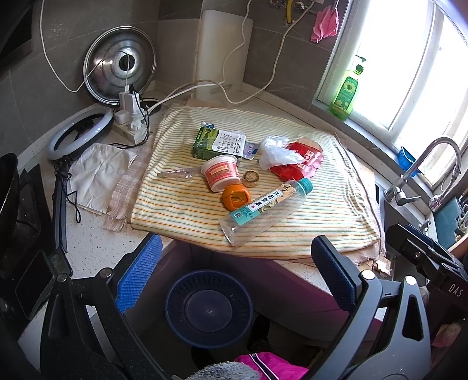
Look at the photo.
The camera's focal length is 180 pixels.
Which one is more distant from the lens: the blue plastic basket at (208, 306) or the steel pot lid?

the blue plastic basket

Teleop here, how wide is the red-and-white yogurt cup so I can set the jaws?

0.059 m

